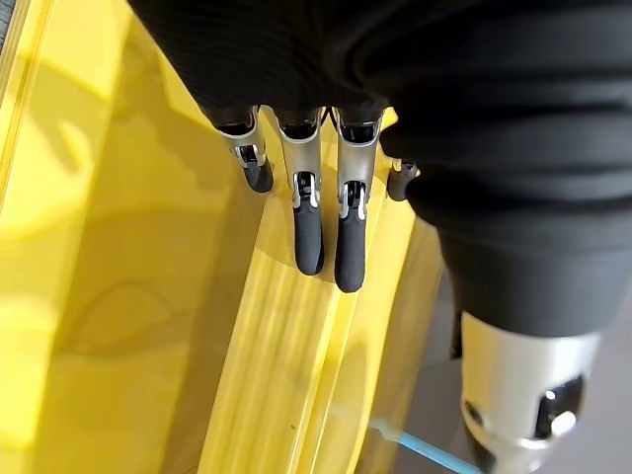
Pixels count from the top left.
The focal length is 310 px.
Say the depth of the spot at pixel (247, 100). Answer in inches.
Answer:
Around 3.5in.
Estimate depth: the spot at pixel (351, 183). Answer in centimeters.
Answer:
12.8cm or so.
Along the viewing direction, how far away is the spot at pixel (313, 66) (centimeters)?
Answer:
About 7.5cm.
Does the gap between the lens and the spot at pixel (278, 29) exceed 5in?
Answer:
no
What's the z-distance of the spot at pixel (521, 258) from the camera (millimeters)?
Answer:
Somewhere near 61mm.
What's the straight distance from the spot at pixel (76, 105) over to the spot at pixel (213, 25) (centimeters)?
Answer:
Looks like 28.9cm.
